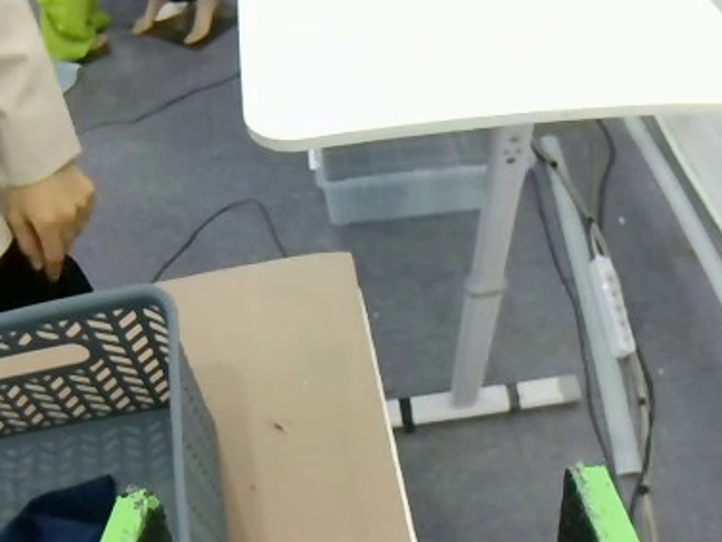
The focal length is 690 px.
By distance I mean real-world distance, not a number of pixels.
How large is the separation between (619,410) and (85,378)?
1219 mm

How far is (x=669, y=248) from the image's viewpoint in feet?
5.38

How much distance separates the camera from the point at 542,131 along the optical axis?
1.91 m

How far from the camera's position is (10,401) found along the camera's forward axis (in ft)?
1.39

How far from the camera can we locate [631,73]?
2.181ft

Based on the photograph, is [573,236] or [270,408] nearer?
[270,408]

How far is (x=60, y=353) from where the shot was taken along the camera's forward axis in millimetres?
496

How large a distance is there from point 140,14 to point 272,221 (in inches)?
48.07

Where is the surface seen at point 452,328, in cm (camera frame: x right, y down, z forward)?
(20.3, 12.6, 153.3)

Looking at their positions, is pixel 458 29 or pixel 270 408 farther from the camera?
pixel 458 29

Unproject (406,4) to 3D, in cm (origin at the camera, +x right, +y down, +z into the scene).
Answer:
(5.0, -30.3, 75.5)

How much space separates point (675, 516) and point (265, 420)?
1.11 meters

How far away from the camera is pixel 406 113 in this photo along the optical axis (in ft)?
2.09

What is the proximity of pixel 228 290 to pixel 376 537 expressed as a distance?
0.720 feet

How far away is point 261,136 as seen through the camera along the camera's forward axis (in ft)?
2.09

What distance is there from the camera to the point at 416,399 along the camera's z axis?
4.604 feet

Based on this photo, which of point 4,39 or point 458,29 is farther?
point 458,29
